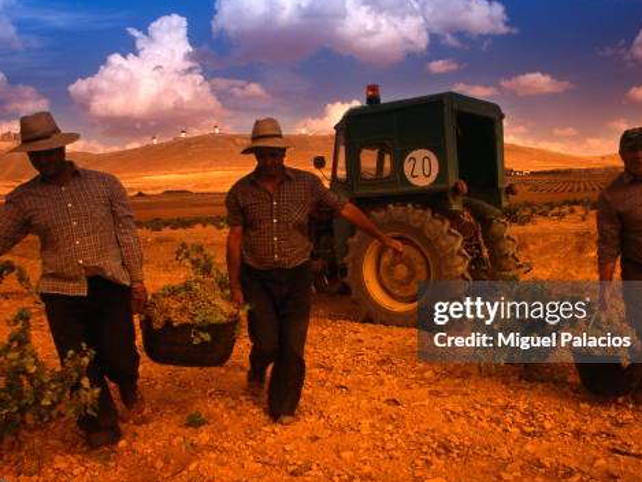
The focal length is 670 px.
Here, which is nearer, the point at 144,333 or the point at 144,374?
the point at 144,333

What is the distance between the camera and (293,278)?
15.6ft

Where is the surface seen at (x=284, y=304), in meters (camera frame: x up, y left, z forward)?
(-0.45, 0.26, 4.78)

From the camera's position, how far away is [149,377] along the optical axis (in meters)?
5.89

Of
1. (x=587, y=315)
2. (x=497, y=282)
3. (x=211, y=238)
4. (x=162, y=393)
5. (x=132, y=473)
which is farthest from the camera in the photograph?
(x=211, y=238)

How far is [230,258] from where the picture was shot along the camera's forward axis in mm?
4772

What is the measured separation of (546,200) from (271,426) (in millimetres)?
32864

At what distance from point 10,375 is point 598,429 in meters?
3.70

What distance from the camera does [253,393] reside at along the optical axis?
5244 mm

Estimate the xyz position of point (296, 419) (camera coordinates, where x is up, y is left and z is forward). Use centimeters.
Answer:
(-124, 17, 470)

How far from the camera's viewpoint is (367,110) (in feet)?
25.9

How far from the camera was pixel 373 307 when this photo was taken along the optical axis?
7.83 m

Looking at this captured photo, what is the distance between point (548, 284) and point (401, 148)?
2.41 metres

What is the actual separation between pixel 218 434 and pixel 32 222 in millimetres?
1806

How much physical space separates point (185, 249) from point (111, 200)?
1796mm

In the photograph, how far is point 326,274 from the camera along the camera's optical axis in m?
9.21

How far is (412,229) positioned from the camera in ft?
24.7

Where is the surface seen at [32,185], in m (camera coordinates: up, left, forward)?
(0.33, 1.73, 4.07)

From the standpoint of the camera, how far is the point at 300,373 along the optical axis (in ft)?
15.5

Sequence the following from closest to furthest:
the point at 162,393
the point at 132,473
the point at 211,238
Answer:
the point at 132,473 → the point at 162,393 → the point at 211,238

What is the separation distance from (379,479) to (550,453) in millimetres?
1079

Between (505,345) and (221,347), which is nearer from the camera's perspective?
(221,347)

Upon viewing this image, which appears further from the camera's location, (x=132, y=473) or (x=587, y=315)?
(x=587, y=315)
